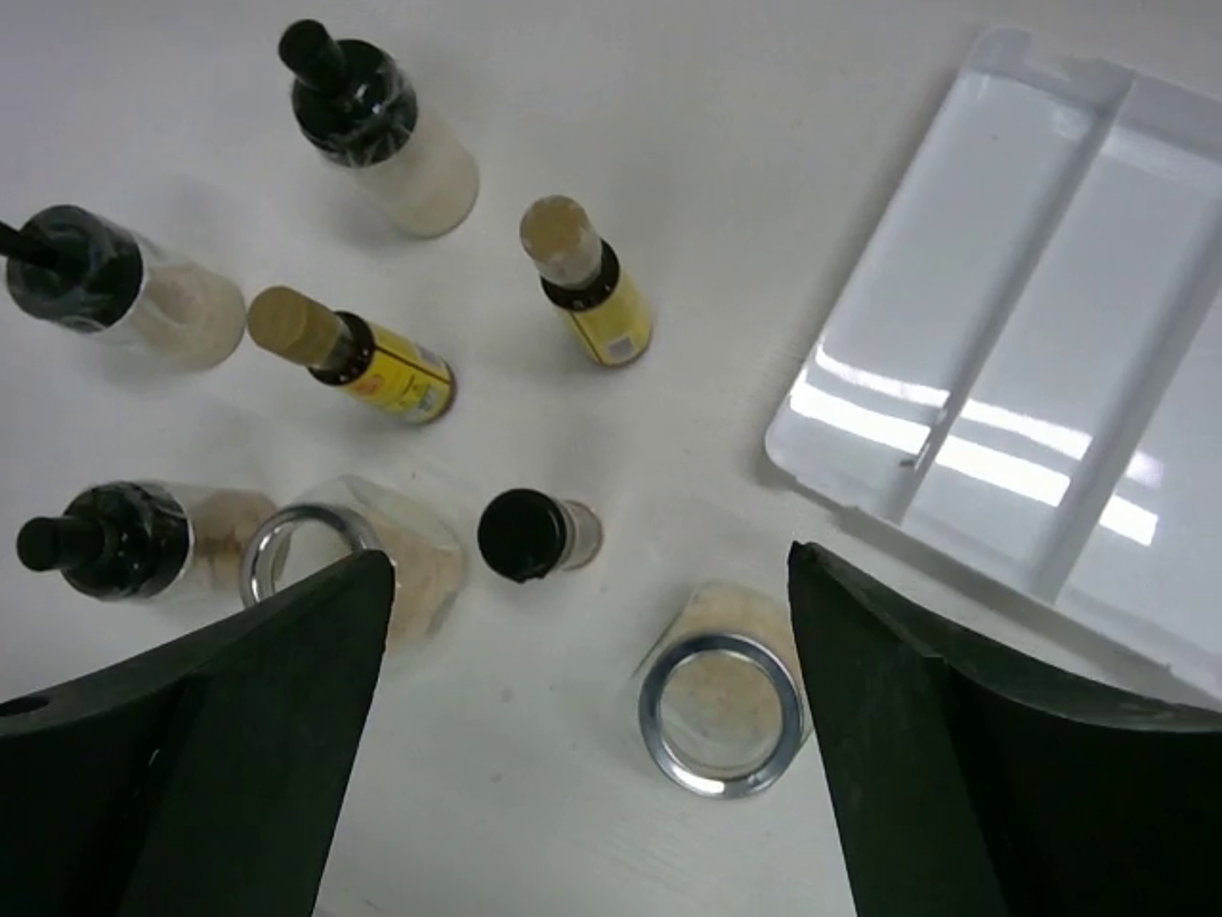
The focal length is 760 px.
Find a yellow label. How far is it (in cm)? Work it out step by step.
Position in the image: (613, 329)
Opposite edges: (583, 343), (644, 301)
Size in pixels = √((644 − 583)² + (343 − 301)²) = 74 px
Actual size ≈ 3.8 cm
Distance from the camera = focal length × actual size / size in pixels = 760 × 3.8 / 74 = 39.0 cm
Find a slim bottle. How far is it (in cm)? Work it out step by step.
Position in the image: (358, 113)
Opposite edges: (334, 162), (413, 89)
Size in pixels = √((413 − 334)² + (162 − 89)²) = 108 px
Actual size ≈ 5.3 cm
Distance from the camera = focal length × actual size / size in pixels = 760 × 5.3 / 108 = 37.3 cm
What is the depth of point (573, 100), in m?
0.46
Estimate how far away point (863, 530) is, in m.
0.41
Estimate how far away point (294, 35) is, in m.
0.33
